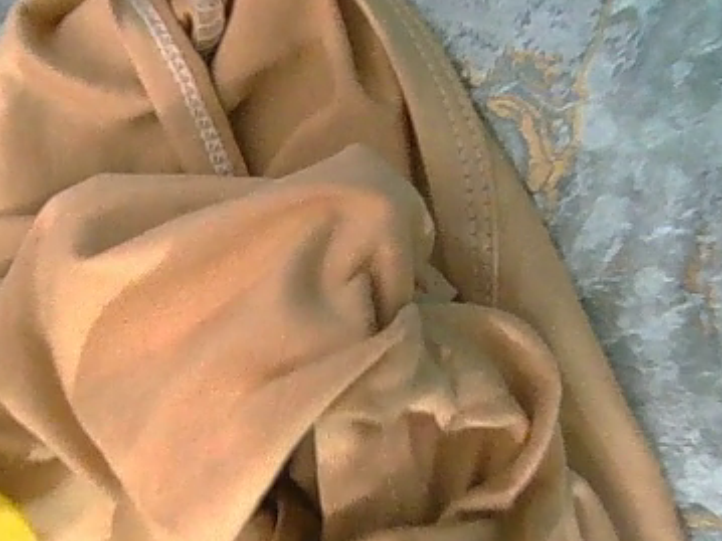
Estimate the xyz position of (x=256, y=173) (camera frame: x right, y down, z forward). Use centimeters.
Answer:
(-2.5, -2.3, 18.9)

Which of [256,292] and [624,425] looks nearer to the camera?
[256,292]

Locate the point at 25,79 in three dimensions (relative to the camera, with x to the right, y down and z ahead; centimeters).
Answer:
(-7.8, -4.4, 18.0)

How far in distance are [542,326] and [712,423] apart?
38 millimetres

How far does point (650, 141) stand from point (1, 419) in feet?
0.49

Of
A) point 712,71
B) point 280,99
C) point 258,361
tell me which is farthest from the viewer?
point 280,99

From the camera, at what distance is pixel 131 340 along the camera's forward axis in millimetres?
142

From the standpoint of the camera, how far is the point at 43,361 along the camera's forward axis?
15.8 centimetres

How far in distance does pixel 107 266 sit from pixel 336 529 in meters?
0.06

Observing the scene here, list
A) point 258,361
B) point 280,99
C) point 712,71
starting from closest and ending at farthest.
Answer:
point 258,361 < point 712,71 < point 280,99

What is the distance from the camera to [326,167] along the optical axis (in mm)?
137

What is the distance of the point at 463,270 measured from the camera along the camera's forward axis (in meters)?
0.17

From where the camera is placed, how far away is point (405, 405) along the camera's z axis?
127mm

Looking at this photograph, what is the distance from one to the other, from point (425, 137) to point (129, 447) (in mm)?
85

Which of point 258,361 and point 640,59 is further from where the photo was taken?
point 640,59

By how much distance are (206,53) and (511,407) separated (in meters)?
0.11

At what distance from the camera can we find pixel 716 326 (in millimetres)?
158

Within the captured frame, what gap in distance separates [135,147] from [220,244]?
0.07 metres

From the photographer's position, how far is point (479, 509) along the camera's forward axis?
13.8 cm

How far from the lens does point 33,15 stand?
18.4 centimetres

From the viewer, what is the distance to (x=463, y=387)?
0.13m

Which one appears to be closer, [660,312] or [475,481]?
[475,481]

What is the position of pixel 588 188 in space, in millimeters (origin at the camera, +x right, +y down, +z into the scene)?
(46, -16, 166)
